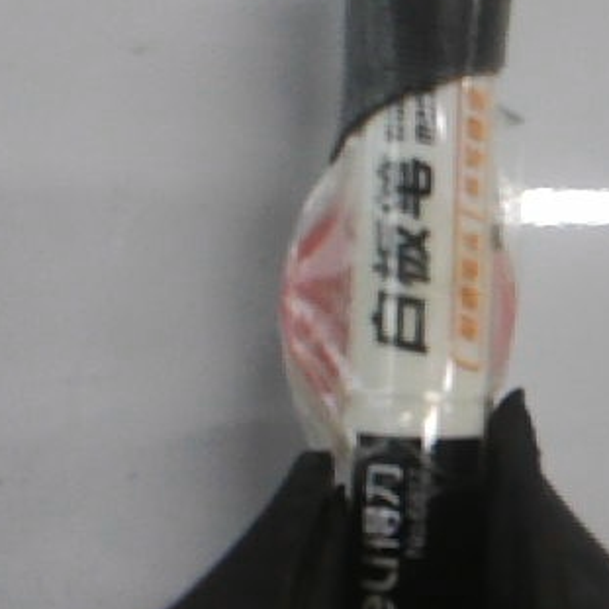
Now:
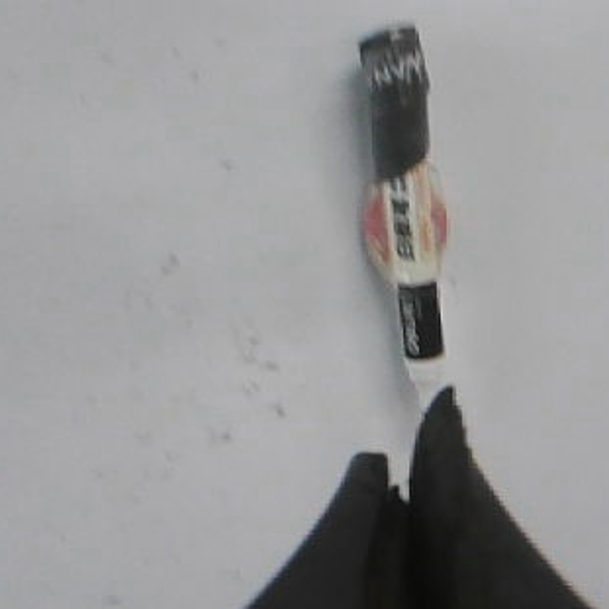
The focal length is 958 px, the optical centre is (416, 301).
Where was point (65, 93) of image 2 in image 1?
out of view
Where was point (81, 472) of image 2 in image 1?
out of view
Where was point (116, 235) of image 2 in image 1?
out of view
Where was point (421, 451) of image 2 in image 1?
on the gripper
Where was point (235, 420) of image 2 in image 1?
out of view
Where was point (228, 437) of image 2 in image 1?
out of view
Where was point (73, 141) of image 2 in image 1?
out of view
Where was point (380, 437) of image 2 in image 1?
out of view
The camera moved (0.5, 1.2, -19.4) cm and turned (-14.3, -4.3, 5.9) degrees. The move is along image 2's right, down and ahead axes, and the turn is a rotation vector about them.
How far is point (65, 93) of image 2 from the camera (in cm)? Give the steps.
Same point in image 1: out of view, so can't triangulate
Depth ≈ 32.0 cm
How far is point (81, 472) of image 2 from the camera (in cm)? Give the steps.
Same point in image 1: out of view, so can't triangulate
Depth ≈ 36.2 cm
